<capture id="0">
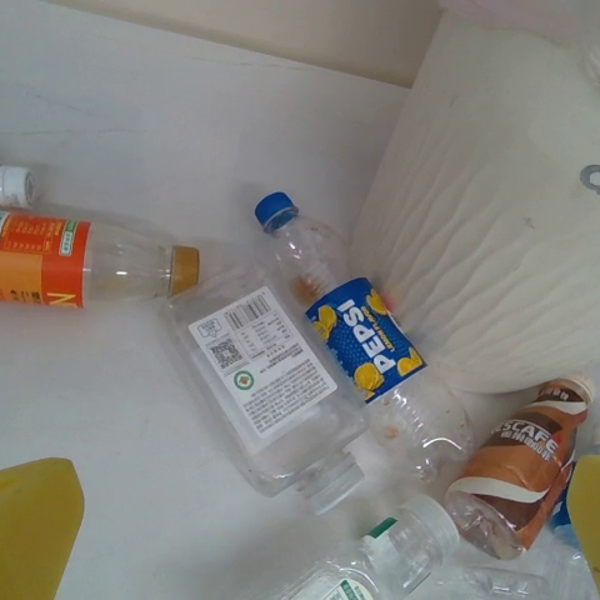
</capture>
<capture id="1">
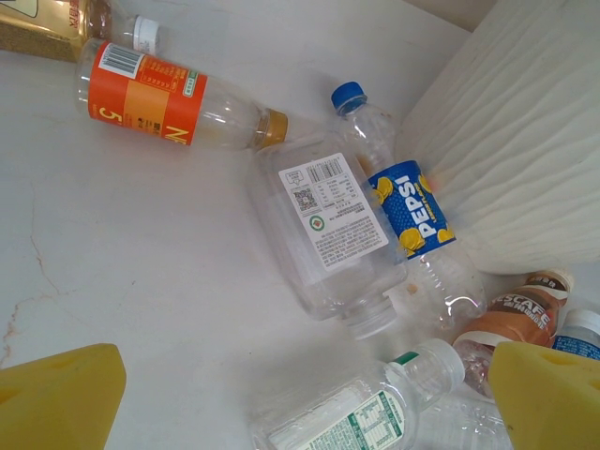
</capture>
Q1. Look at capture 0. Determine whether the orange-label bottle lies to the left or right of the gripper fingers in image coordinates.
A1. left

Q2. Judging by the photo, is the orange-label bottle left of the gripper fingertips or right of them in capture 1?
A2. left

